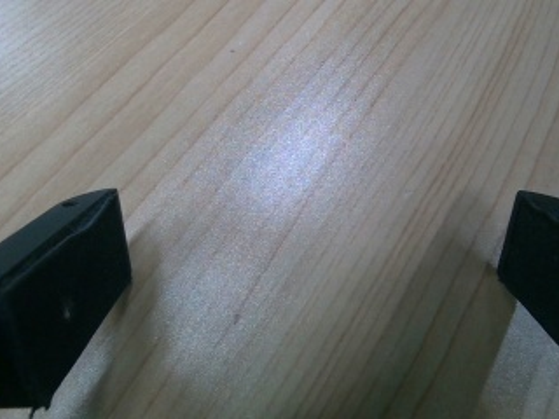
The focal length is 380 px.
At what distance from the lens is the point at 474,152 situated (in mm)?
109

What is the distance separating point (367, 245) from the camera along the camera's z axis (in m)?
0.099

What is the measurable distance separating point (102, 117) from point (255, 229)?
0.059m

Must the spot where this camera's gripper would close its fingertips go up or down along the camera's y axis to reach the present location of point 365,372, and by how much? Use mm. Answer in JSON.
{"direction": "down", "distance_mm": 36}

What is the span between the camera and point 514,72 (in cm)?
12.1

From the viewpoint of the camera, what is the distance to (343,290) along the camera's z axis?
0.095 metres

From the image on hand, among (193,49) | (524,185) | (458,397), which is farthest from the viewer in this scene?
(193,49)

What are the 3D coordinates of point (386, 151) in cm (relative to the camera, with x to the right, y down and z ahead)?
(3.1, -1.7, 11.0)

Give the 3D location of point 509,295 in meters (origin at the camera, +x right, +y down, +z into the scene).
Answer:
(0.058, 0.022, 0.093)

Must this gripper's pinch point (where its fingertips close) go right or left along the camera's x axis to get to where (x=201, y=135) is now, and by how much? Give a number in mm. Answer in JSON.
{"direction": "left", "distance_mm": 36}

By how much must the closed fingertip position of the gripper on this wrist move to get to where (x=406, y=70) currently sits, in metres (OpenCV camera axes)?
(0.028, -0.047, 0.010)

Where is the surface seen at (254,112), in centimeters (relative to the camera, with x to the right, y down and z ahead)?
(-0.8, -2.9, 11.6)

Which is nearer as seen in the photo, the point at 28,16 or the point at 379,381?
the point at 379,381

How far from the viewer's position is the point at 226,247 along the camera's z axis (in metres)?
0.099

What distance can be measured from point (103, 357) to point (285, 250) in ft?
0.164

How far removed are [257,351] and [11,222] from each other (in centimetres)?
7.4

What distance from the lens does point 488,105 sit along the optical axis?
4.55 inches

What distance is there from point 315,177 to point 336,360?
4.8 centimetres

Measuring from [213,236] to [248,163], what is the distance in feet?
0.077

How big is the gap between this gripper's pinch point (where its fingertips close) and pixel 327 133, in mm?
25

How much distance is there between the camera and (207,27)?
12.9cm

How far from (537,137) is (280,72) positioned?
0.266 feet

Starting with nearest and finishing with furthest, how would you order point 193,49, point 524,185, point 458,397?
point 458,397 → point 524,185 → point 193,49

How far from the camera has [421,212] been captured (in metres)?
0.102

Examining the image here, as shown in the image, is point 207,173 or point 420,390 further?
point 207,173

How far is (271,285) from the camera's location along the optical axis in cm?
9.6

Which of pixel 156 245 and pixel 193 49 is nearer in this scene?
pixel 156 245
